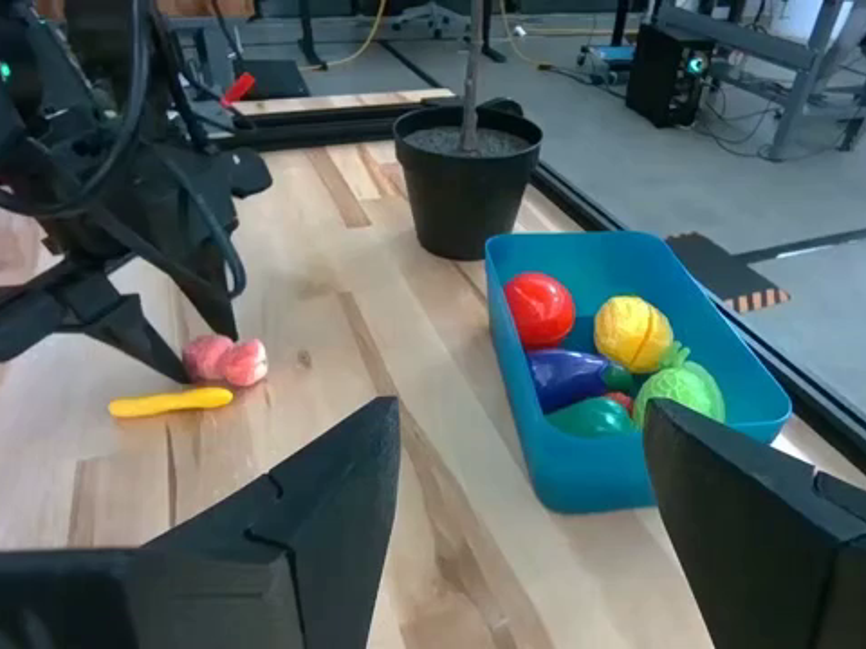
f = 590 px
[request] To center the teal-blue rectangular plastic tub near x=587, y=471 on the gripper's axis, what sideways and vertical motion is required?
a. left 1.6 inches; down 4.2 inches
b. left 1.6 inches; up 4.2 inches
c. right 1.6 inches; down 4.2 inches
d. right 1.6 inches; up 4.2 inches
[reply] c
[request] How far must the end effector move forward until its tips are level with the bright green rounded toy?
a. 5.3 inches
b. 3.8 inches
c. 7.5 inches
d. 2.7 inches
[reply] c
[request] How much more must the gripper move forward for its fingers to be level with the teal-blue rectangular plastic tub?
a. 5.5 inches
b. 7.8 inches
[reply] a
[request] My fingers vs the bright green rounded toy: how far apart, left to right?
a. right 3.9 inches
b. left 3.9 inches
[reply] a
